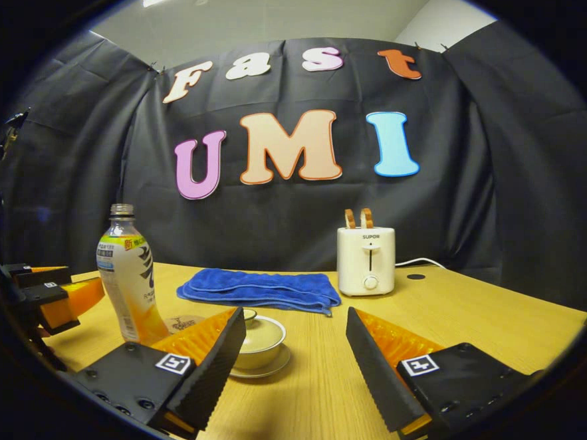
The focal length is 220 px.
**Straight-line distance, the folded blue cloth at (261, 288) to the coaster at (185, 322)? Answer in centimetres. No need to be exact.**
~19 centimetres

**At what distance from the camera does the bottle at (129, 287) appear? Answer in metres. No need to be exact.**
~0.16 metres

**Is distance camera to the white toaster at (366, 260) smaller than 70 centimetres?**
Yes

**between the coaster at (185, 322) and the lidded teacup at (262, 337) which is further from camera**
The coaster

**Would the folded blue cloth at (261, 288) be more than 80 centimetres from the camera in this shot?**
No

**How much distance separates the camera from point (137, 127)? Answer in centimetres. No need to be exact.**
~95 centimetres

